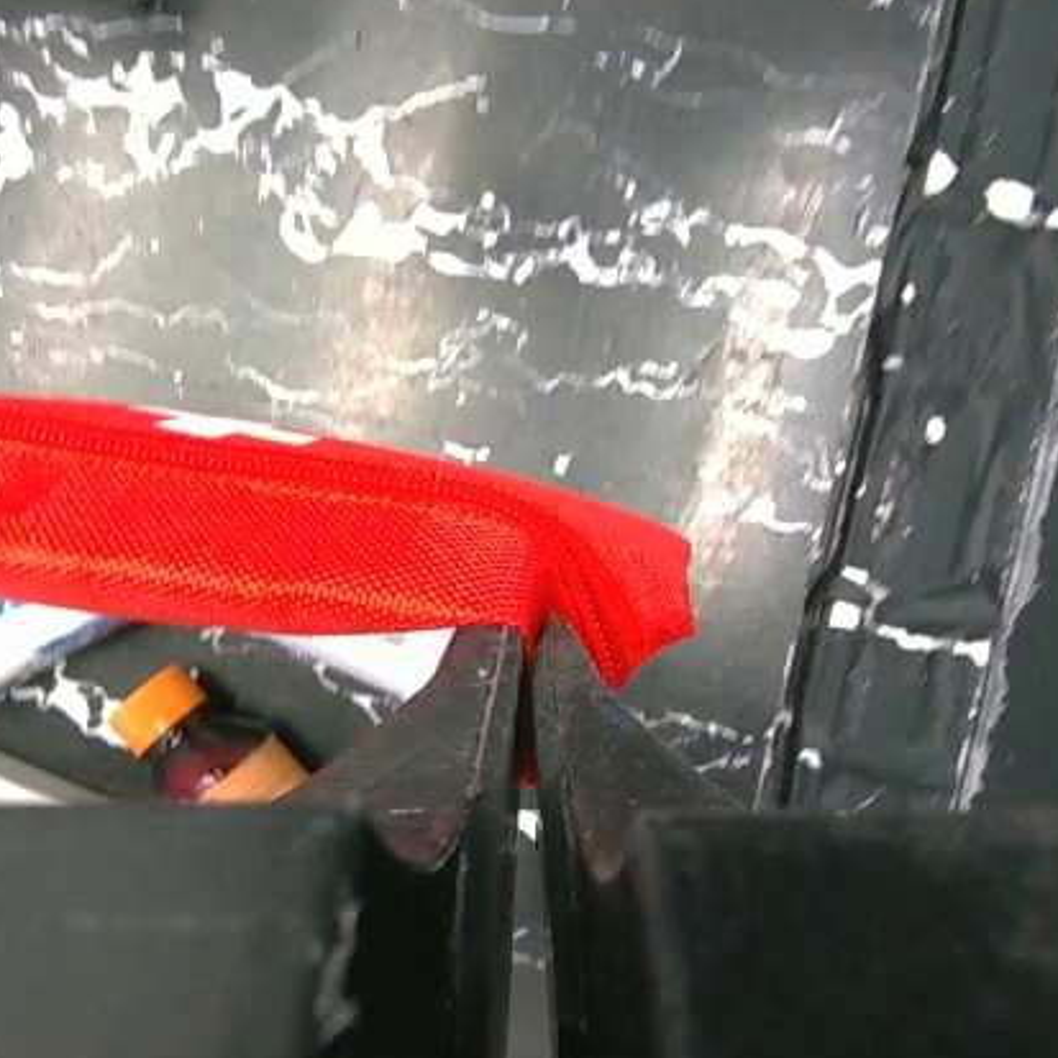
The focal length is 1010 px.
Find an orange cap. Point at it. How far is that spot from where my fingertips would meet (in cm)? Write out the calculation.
Where the fingertips would meet: at (527, 637), depth ≈ 14.9 cm
Orange cap: at (167, 695), depth ≈ 32.5 cm
Ahead = object depth - fingertip depth = 32.5 - 14.9 = 17.6 cm
Right of the fingertips ≈ -11.9 cm
Down from the fingertips ≈ 4.2 cm
Total distance = √(ahead² + right² + down²) = √(17.6² + (-11.9)² + 4.2²) = 21.7 cm
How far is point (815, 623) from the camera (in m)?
0.367
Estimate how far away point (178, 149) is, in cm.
35.8
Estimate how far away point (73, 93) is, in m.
0.356
